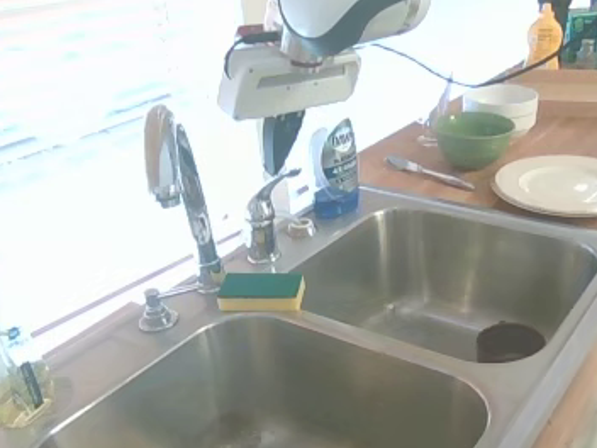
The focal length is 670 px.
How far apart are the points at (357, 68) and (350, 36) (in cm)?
24.0
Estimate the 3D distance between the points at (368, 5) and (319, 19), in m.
0.049
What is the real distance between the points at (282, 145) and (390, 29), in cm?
24.4
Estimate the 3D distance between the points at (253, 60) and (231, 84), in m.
0.036
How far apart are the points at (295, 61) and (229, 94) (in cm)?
8.7
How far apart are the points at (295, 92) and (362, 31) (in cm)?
20.6
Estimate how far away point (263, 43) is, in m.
0.749
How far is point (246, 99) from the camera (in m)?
0.763
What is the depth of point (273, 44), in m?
0.759
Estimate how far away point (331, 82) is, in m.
0.848
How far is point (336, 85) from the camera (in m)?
0.859
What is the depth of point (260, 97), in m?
0.777
